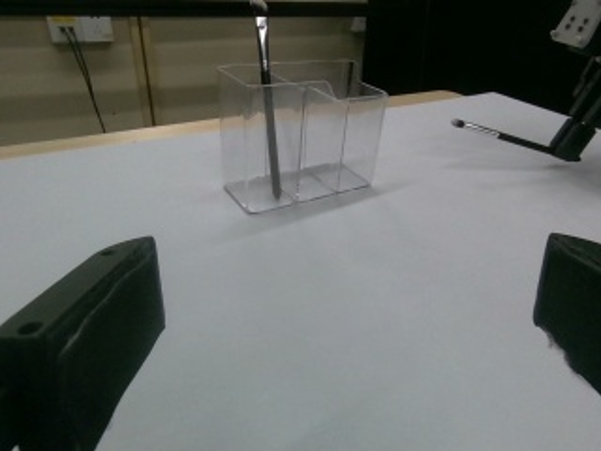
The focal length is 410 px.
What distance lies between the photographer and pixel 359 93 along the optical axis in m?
0.358

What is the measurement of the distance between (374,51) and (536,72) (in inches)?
21.10

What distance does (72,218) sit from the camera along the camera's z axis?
30.6 cm

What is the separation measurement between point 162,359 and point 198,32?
4.864ft

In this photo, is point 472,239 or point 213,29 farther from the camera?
point 213,29

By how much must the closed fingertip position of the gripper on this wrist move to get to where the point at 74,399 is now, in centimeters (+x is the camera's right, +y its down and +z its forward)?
(-4.5, 1.8, -5.3)

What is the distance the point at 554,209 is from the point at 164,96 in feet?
4.652

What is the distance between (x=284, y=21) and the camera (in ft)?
5.274

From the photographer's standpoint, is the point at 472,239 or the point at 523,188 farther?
the point at 523,188

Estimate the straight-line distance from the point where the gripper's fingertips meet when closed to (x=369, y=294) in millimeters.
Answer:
150

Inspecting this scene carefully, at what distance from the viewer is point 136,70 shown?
138.4 cm

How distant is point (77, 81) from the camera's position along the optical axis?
1.296 metres

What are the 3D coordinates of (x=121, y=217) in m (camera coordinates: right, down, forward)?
(-0.136, -0.006, 0.311)

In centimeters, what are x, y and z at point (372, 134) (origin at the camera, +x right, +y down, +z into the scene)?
(6.1, -7.7, 34.4)

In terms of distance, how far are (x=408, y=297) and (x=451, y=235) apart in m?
0.088

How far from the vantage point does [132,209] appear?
0.322 m

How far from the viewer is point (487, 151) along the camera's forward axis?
47.3 cm

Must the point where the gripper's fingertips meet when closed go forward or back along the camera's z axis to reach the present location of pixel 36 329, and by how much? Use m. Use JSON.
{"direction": "back", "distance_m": 0.055}

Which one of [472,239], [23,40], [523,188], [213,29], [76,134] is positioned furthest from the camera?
[213,29]

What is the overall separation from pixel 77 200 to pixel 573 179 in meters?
0.475

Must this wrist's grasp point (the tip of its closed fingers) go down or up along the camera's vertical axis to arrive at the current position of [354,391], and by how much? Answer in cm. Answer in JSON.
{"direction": "down", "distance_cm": 7.3}

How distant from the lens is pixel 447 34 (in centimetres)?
138.3

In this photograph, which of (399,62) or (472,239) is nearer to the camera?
(472,239)

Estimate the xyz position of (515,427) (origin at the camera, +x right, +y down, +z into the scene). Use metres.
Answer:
(0.099, 0.093, 0.185)

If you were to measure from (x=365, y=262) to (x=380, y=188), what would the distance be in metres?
0.114

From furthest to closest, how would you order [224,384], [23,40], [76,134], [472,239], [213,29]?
[213,29]
[76,134]
[23,40]
[472,239]
[224,384]

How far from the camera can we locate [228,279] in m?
0.260
